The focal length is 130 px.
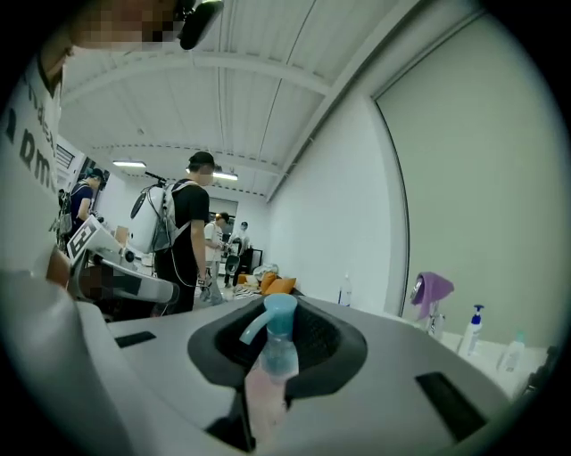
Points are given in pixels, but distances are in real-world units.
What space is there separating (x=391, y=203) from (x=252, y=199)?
4156 mm

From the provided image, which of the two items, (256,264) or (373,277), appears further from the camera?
(256,264)

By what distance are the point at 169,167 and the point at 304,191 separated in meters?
3.849

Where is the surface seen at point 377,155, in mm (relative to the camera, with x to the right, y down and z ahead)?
(606, -478, 689)

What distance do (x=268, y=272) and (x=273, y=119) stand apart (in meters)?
2.442

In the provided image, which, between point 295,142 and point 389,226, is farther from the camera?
point 295,142

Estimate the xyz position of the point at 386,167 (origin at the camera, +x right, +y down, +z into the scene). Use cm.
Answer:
(62.7, -37.6, 65.0)

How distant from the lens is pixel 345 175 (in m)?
1.001

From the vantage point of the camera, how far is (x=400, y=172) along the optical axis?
2.217 ft

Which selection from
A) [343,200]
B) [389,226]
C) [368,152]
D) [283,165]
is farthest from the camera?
[283,165]

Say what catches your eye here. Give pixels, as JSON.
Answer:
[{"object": "bottle", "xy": [270, 356]}]

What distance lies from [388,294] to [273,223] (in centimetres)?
313.6

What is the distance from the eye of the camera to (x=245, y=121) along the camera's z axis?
5.441ft

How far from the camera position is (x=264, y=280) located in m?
2.093

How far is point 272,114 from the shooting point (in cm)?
152.9

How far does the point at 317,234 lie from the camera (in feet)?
4.331

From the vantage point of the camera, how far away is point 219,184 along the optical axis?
3.968m

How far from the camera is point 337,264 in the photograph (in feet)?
3.118
